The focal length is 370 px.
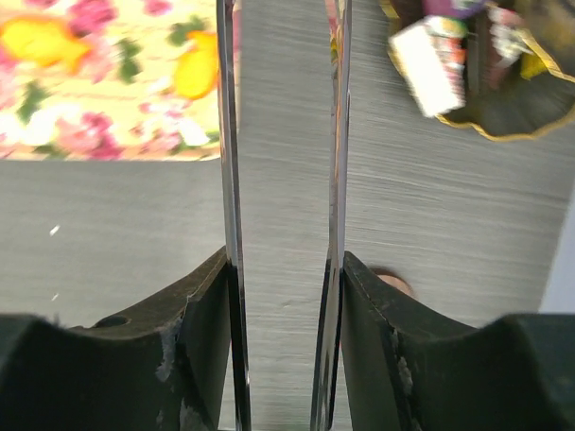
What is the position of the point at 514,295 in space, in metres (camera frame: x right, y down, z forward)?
(0.254, 0.090, 0.410)

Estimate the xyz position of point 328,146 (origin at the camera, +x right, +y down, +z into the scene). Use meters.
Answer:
(0.039, -0.066, 0.348)

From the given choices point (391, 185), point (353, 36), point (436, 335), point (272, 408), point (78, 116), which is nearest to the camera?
point (436, 335)

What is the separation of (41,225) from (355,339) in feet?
1.068

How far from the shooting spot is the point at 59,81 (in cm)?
30.2

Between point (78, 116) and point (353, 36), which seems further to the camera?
point (353, 36)

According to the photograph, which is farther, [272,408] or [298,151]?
[272,408]

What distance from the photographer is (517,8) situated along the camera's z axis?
0.983 ft

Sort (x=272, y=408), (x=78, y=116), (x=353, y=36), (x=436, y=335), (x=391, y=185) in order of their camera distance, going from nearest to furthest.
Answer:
(x=436, y=335)
(x=78, y=116)
(x=353, y=36)
(x=391, y=185)
(x=272, y=408)

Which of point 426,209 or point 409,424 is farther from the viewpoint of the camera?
point 426,209

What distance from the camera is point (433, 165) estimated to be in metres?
0.368

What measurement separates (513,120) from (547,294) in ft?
0.701

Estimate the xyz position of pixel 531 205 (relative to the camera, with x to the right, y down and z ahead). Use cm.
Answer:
(26.3, -1.1, 39.2)

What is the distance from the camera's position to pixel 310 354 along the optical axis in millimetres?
386

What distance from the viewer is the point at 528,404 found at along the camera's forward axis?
34 mm

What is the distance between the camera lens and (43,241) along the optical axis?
328mm

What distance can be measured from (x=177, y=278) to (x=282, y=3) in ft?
0.874

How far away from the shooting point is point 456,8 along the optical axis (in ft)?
0.996

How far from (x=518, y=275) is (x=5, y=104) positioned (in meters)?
0.522

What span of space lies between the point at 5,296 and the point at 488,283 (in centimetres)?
47.8

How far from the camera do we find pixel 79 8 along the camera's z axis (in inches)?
11.60

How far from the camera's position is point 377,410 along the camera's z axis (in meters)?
0.077

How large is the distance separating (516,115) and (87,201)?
39.9 cm
